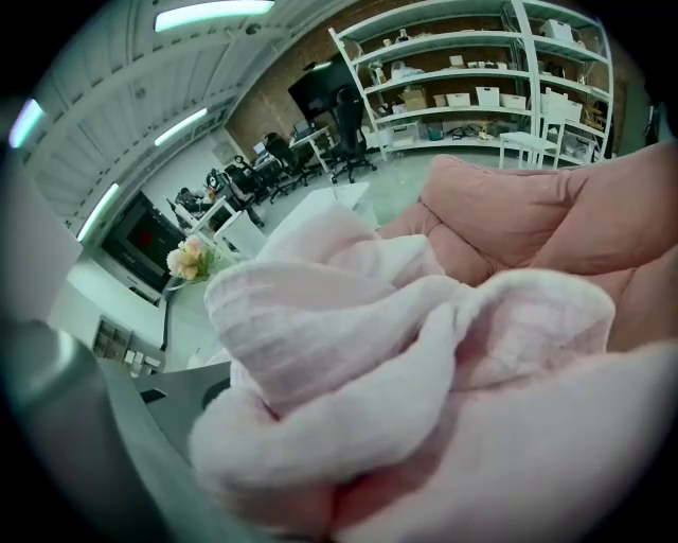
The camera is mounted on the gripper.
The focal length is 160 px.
The distance from the camera to the spot at [373, 177] is 2.02m.
The distance from the camera to the spot at [234, 173] is 3.37m.
The distance from the camera to the spot at [477, 276] is 0.31m.
The distance from the camera to the spot at [262, 184] is 2.99m.
The distance from the camera to the spot at [261, 219] is 3.02m.
The distance from the camera to the spot at [448, 247] is 0.37m.
